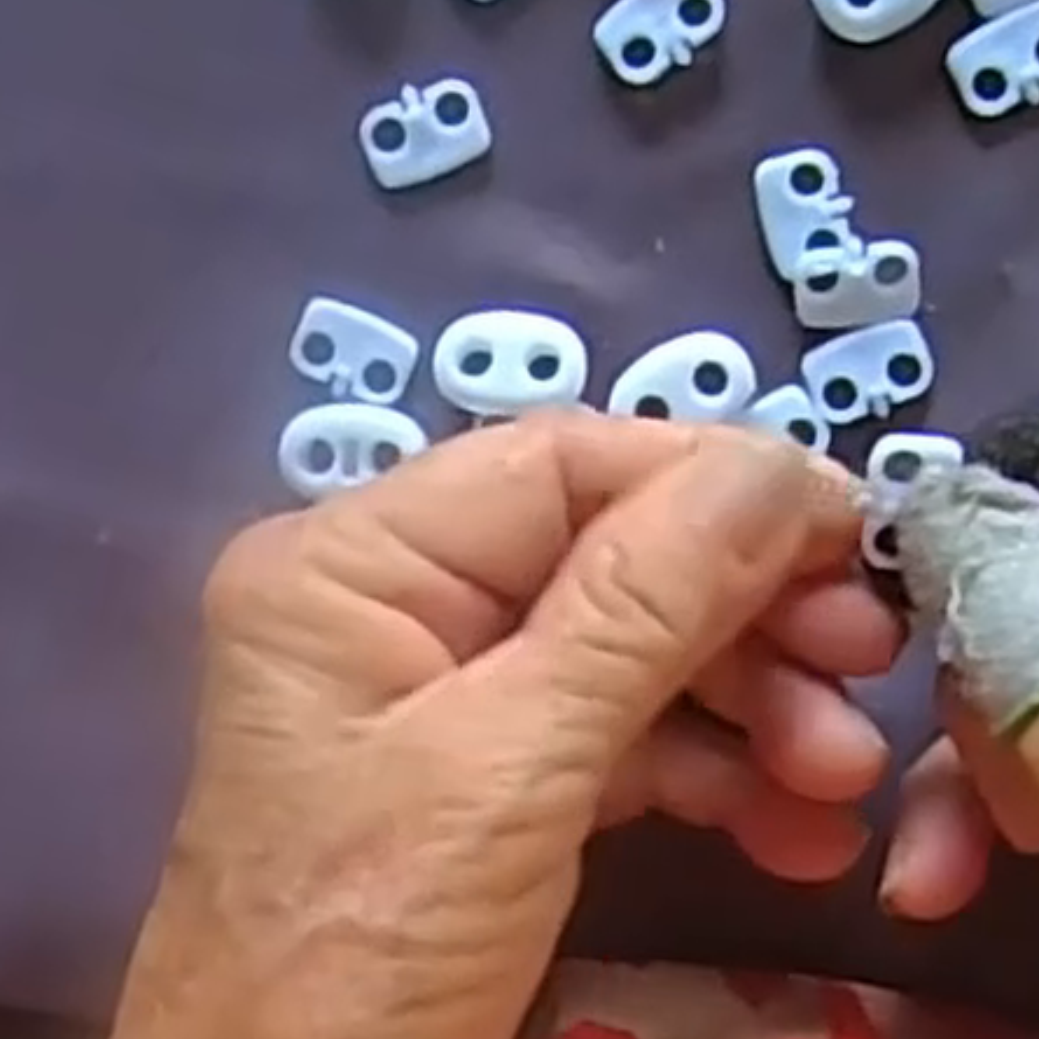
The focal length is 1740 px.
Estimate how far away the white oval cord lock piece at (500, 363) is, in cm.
26.1
